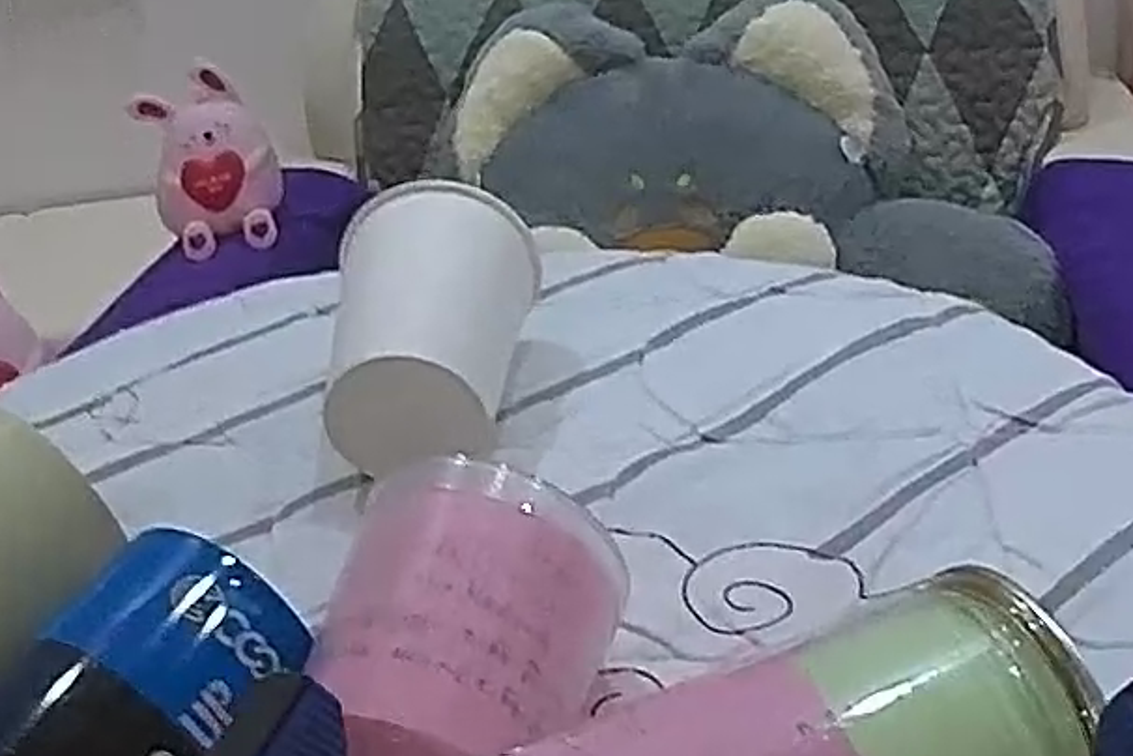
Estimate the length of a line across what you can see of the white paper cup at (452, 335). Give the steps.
Real size ≈ 5.8 cm
Endpoints: (334, 323), (518, 343)
Size in pixels = √((518 − 334)² + (343 − 323)²) = 185 px
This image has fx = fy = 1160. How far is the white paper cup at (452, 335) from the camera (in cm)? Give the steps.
Distance from the camera = focal length × real size / size in pixels = 1160 × 5.8 / 185 = 36.4 cm
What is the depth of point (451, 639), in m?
0.217
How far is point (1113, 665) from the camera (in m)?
0.259
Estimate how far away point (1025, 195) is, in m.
0.946
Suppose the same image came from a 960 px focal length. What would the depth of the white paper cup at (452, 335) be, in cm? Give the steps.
Distance from the camera = focal length × real size / size in pixels = 960 × 5.8 / 185 = 30.1 cm
